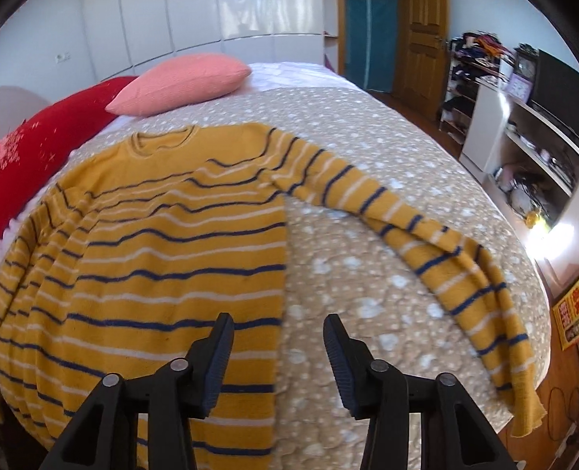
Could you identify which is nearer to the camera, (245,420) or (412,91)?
(245,420)

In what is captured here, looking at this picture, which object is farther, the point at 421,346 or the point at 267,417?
the point at 421,346

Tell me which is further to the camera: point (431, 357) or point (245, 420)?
point (431, 357)

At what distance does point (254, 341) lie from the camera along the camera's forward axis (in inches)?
5.32

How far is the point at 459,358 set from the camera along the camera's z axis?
12.5 centimetres

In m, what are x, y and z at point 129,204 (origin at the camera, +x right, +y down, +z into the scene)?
(-0.187, -0.040, 0.236)

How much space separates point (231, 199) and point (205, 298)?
0.359 feet

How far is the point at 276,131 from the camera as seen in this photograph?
288mm

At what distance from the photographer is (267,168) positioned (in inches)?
10.16

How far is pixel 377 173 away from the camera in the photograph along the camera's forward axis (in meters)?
0.27

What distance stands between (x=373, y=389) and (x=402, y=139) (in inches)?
14.96

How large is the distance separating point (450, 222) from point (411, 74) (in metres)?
2.92

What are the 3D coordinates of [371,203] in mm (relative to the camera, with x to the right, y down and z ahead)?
(67, -26, 188)

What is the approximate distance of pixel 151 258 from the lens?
0.16 metres

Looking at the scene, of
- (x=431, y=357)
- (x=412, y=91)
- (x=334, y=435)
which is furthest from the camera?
(x=412, y=91)

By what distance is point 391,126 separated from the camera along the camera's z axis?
0.38m

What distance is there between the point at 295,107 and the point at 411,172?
0.29 meters

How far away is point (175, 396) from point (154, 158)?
35.9cm

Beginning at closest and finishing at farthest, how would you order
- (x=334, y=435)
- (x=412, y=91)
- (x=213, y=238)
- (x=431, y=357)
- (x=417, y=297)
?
(x=334, y=435) < (x=431, y=357) < (x=417, y=297) < (x=213, y=238) < (x=412, y=91)

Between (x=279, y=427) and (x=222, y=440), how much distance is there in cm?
3.5

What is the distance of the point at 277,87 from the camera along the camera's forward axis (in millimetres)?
622

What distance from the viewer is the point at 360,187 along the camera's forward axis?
0.20 metres

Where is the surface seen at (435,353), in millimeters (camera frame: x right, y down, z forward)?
(104, 80, 130)
